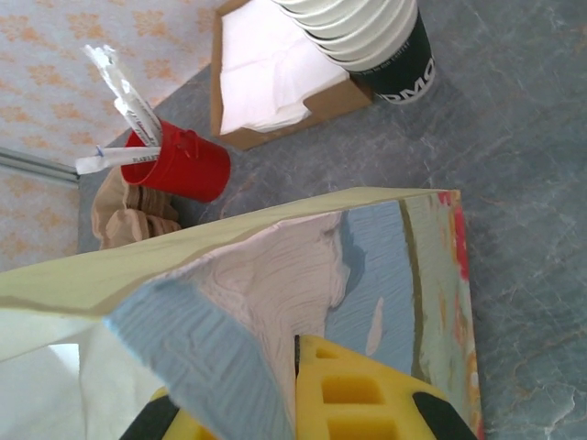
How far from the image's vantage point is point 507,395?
0.284 m

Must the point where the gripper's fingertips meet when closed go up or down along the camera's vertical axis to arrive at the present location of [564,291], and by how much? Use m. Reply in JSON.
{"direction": "down", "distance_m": 0.023}

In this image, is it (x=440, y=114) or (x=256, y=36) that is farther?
(x=256, y=36)

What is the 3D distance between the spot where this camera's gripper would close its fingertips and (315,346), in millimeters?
12

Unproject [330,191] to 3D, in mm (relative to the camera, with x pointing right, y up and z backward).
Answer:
(39, 30, -417)

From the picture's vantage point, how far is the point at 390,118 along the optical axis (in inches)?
15.33

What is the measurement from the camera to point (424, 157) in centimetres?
36.0

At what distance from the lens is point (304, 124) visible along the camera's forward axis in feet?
1.461

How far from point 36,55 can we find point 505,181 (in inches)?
27.46

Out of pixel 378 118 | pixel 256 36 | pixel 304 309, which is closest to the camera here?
pixel 304 309

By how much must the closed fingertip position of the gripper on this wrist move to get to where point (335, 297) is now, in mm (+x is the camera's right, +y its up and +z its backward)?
(11, 11, -16)

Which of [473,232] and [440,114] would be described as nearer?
[473,232]

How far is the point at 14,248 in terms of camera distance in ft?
2.475

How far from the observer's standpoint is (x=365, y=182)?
393 mm

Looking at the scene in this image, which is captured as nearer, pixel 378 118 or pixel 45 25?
pixel 378 118

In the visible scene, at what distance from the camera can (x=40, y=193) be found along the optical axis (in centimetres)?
83.2

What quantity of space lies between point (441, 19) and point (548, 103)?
14.6 centimetres

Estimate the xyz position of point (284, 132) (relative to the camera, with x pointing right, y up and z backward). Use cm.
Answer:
(-1.6, 10.9, -46.4)

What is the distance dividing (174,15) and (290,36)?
0.733 feet

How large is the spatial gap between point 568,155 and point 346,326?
28.3 centimetres

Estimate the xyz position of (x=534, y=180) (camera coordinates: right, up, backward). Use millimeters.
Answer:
(200, 31, -300)

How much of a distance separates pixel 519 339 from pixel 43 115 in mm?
850

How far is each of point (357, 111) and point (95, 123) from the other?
0.594 m

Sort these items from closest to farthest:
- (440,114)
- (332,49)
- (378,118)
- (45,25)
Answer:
(332,49) < (440,114) < (378,118) < (45,25)

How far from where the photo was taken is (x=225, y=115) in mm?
482

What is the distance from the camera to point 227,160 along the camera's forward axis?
52.7 centimetres

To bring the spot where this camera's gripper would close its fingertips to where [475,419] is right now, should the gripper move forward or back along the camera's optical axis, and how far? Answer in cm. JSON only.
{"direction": "forward", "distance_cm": 17.4}
